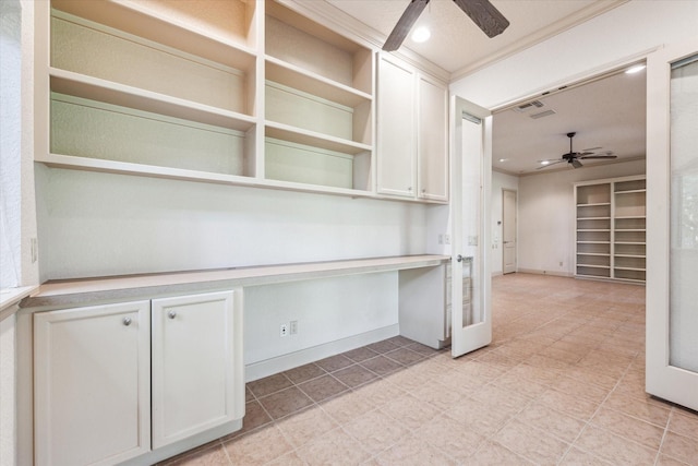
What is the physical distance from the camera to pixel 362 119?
8.70 feet

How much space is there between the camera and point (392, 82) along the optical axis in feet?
8.80

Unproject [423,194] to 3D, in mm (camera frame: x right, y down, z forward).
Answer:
(723, -369, 2918)

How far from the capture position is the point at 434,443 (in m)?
1.64

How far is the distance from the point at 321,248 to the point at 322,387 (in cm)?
110

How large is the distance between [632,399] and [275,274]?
257 centimetres

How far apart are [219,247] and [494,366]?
8.02 feet

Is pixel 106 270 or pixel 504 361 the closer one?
pixel 106 270

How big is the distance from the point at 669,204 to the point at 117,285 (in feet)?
10.9

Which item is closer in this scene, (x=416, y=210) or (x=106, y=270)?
(x=106, y=270)

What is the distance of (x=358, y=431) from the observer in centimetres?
174

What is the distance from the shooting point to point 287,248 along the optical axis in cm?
246

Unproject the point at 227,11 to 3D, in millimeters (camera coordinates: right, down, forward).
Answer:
(-852, -1552, 2113)

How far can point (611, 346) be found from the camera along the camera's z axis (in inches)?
120

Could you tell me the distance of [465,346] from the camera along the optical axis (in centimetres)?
277

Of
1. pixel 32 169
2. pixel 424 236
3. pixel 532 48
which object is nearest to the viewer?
pixel 32 169

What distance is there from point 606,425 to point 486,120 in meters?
2.58

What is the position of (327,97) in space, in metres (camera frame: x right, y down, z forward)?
(-0.18, -1.15, 2.57)

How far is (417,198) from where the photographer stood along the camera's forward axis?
287 centimetres

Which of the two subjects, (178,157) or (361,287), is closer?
(178,157)

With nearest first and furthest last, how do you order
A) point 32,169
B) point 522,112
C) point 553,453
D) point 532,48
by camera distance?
point 32,169 → point 553,453 → point 532,48 → point 522,112

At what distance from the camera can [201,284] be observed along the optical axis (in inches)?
62.0

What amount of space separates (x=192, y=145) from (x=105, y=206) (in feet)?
2.07
